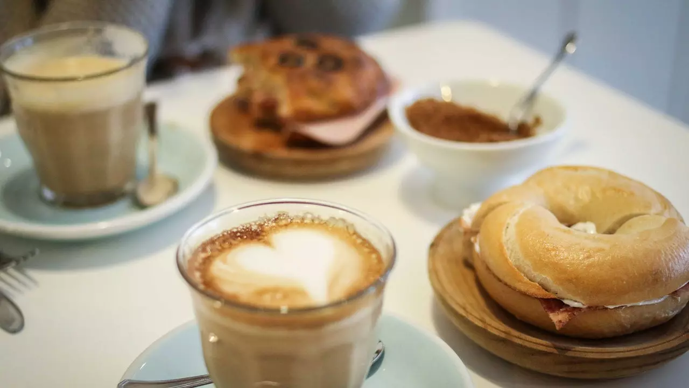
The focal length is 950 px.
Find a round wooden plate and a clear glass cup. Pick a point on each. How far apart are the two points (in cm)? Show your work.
Round wooden plate: pixel (290, 158), depth ≈ 62.5 cm
Clear glass cup: pixel (287, 329), depth ≈ 38.8 cm
Difference in the image plane ≈ 8.0 cm
Depth difference = 62.5 - 38.8 = 23.7 cm
Straight-line distance = √(difference in the image plane² + depth difference²) = √(8.0² + 23.7²) = 25.0 cm
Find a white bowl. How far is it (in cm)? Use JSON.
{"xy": [479, 158], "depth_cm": 56.2}
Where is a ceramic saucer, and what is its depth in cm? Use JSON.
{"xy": [395, 366], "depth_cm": 44.5}
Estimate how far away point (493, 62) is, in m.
0.82
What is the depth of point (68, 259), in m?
0.55
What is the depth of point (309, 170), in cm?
63.0
